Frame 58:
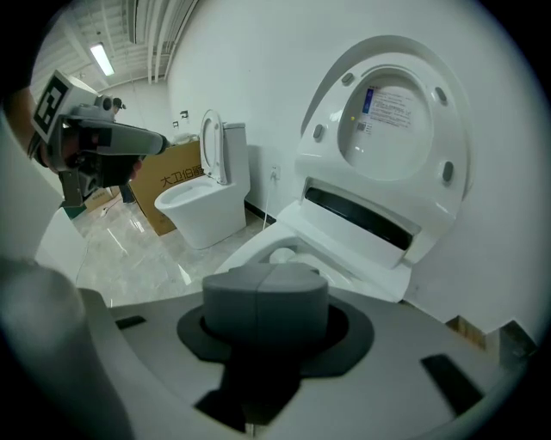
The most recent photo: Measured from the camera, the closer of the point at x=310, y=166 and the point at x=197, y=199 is the point at x=310, y=166.
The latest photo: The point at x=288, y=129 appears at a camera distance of 541 mm.
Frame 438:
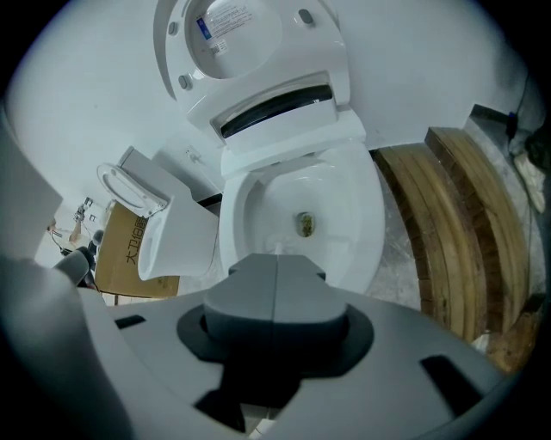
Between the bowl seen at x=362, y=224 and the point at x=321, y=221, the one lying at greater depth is the point at x=321, y=221.
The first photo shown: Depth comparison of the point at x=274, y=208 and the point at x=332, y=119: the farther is the point at x=274, y=208.
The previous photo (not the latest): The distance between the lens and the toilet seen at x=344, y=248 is 299 mm.
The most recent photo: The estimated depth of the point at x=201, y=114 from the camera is 246 mm.
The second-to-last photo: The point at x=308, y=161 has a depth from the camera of 318 mm.
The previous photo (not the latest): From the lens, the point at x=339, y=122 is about 248 mm away.
